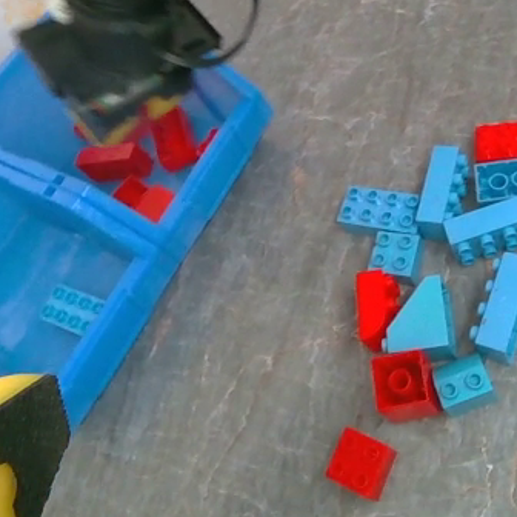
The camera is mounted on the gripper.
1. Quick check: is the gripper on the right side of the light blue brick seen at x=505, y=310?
No
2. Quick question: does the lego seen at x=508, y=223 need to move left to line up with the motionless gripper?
Yes
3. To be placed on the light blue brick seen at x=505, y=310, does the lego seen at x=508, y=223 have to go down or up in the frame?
Down
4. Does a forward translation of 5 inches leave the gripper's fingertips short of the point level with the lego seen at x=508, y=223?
Yes
